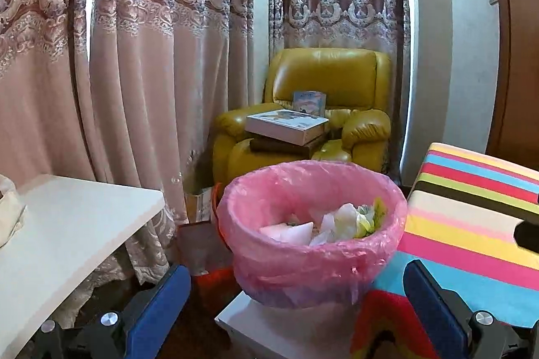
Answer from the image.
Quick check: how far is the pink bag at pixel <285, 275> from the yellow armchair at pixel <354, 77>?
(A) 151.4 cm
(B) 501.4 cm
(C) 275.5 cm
(A) 151.4 cm
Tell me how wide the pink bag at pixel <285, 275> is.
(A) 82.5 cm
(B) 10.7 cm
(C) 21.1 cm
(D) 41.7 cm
(C) 21.1 cm
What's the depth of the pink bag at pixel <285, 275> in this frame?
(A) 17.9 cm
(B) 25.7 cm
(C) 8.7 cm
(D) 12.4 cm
(B) 25.7 cm
